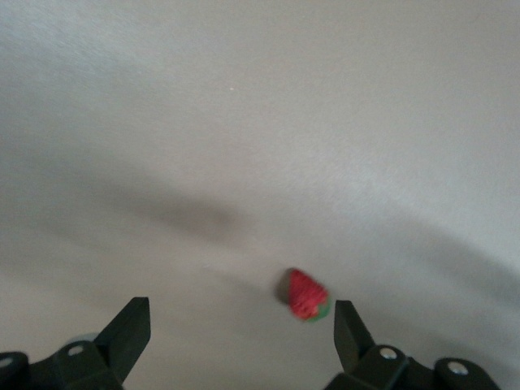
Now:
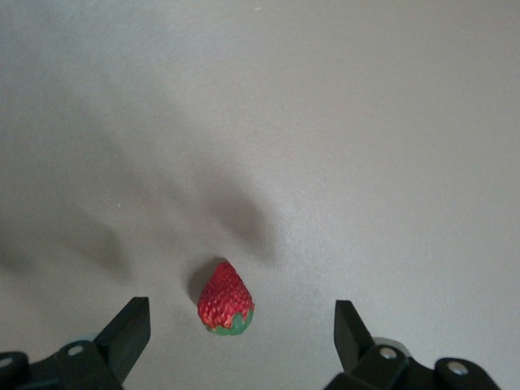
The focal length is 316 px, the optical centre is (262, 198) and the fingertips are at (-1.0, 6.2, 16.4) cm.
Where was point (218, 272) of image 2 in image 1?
[293, 279]
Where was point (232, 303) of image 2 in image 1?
[312, 298]
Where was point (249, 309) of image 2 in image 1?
[325, 296]
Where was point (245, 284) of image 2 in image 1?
[314, 281]
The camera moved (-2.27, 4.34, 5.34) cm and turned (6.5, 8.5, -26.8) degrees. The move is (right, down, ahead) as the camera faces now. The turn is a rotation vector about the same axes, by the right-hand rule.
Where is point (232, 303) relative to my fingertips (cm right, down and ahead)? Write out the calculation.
In image 1: (312, 298)
Lens distortion: small
Corrected for the turn = (312, 298) rotated by (-6.5, -8.5, 26.8) degrees = (207, 339)
Parallax in y = 339 - 303 = 36 px
Pixels from centre = 339 - 198 = 141 px
Depth = (focal length * move down - pixels from centre * move ahead) / parallax = (316 * 4.34 - 141 * 5.34) / 36 = (1371.44 - 752.94) / 36 = 618.5 / 36 = 17.2 cm
Right of the camera = (x - centre x) * depth / focal length = (232 - 262) * 17.2 / 316 = -1.6 cm
Down from the camera = (y - centre y) * depth / focal length = (303 - 198) * 17.2 / 316 = 5.7 cm
Offset = (right, down, depth) - fingertips = (-1.6, 5.7, 17.2) - (-1.0, 6.2, 16.4) = (-0.6, -0.5, 0.8) cm
Between the fingers? maybe
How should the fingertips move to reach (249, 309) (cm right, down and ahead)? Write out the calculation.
In image 1: (325, 296)
Lens distortion: small
Corrected for the turn = (325, 296) rotated by (-6.5, -8.5, 26.8) degrees = (220, 343)
Parallax in y = 343 - 309 = 34 px
Pixels from centre = 343 - 198 = 145 px
Depth = (focal length * move down - pixels from centre * move ahead) / parallax = (316 * 4.34 - 145 * 5.34) / 34 = (1371.44 - 774.3) / 34 = 597.14 / 34 = 17.6 cm
Right of the camera = (x - centre x) * depth / focal length = (249 - 262) * 17.6 / 316 = -0.7 cm
Down from the camera = (y - centre y) * depth / focal length = (309 - 198) * 17.6 / 316 = 6.2 cm
Offset = (right, down, depth) - fingertips = (-0.7, 6.2, 17.6) - (-1.0, 6.2, 16.4) = (0.3, 0.0, 1.2) cm
Between the fingers? maybe
